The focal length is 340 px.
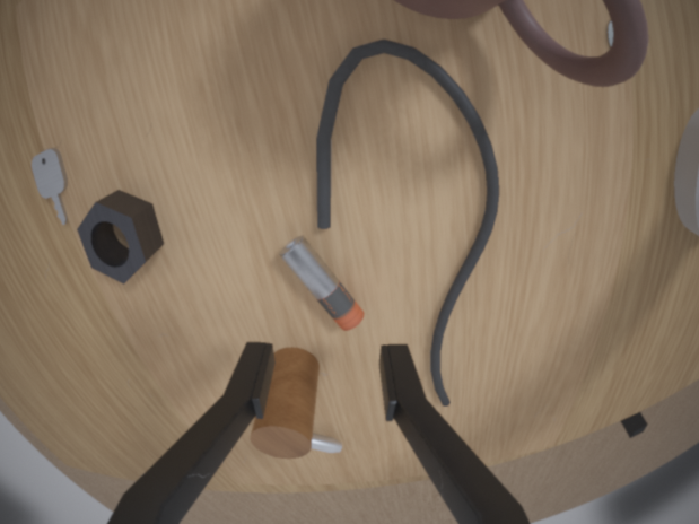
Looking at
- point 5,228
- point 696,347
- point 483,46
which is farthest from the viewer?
point 696,347

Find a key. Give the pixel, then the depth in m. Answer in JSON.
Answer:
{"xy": [51, 178], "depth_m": 0.132}

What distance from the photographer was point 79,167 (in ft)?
0.44

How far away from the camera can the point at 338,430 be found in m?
0.22

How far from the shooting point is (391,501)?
2208mm

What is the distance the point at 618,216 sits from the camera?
0.482ft

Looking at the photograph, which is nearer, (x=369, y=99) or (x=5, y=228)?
(x=369, y=99)

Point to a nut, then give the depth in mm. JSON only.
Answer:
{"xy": [106, 242], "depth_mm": 144}

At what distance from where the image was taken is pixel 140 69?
0.377 ft

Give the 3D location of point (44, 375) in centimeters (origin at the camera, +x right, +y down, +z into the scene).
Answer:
(-29.5, 10.7, 21.8)

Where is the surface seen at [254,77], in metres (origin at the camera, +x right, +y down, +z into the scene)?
(-0.038, -0.077, 0.121)

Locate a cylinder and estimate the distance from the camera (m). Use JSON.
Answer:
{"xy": [289, 405], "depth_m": 0.148}

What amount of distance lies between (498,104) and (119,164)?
0.18 metres

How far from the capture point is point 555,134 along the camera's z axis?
0.13m

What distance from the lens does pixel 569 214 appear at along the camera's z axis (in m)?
0.15

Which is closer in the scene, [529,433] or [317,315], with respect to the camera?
[317,315]

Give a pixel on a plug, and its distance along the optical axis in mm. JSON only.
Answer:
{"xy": [325, 444], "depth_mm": 217}

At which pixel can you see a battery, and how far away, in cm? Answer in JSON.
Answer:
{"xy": [322, 282], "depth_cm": 15.0}

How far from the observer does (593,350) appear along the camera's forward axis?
19.2cm

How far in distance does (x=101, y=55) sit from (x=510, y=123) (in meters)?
0.19

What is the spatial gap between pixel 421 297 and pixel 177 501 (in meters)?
0.14

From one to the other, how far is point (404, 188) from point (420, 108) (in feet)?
0.12
